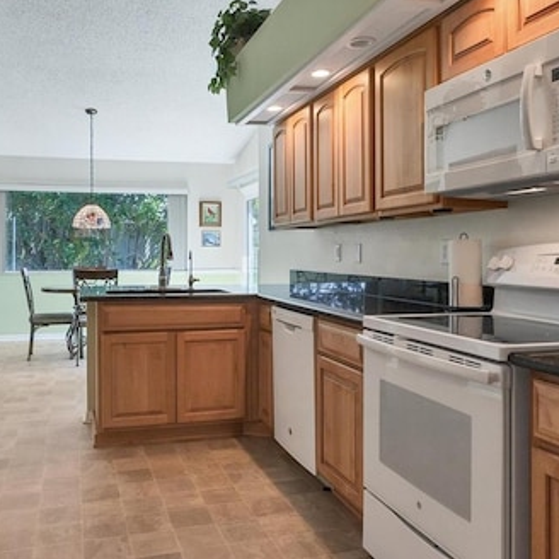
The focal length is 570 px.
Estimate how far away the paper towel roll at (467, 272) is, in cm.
226.0
